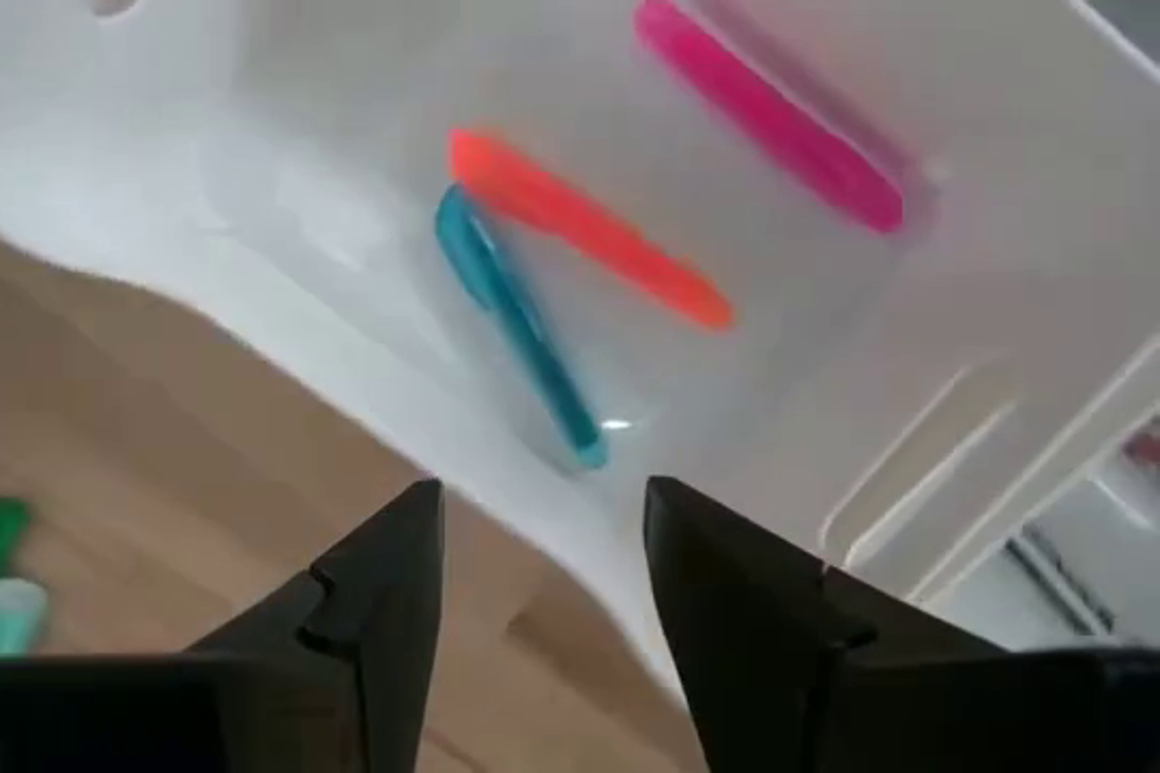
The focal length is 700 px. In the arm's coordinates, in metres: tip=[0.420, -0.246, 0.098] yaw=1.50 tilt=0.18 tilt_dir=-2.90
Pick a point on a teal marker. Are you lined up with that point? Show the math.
Teal marker: at (520, 323)
Going straight down, the gripper lands at: (539, 391)
Offset right in the picture ≈ -0.005 m
Offset up in the picture ≈ 0.020 m
Picture right, in the arm's axes = (cos(yaw), sin(yaw)) = (cos(1.50), sin(1.50)) = (0.071, 0.997)
Picture up, in the arm's axes = (-sin(yaw), cos(yaw)) = (-0.997, 0.071)
Move = offset right · picture right + offset up · picture up = -0.005 · (0.071, 0.997) + 0.020 · (-0.997, 0.071) = (-0.020, -0.004) m
Goal = tip + move = (0.420, -0.246) + (-0.020, -0.004) = (0.400, -0.250) m
Distance to move = √((-0.020)² + (-0.004)²) = 0.02040 m
Lined up (within 0.02 m)? 0.02040 ≥ 0.02, so no
